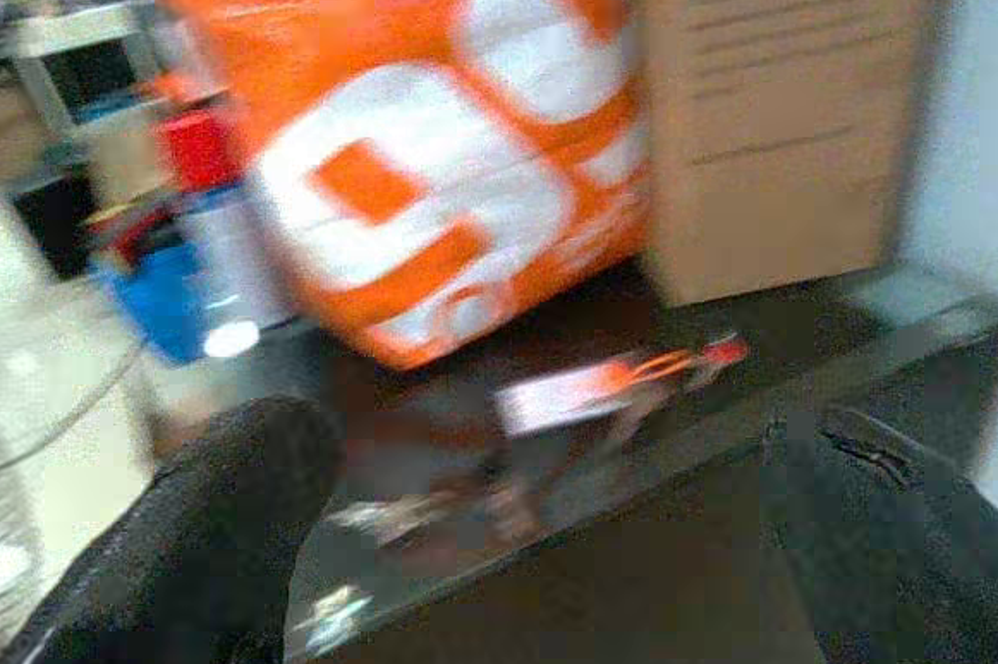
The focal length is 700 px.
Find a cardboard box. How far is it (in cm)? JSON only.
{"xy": [777, 120], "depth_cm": 45.5}
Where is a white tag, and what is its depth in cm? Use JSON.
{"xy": [547, 397], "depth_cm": 47.2}
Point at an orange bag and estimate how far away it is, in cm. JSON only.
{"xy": [450, 144], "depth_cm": 44.9}
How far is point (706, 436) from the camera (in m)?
0.426
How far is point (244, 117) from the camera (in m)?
0.445
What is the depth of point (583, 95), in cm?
46.9
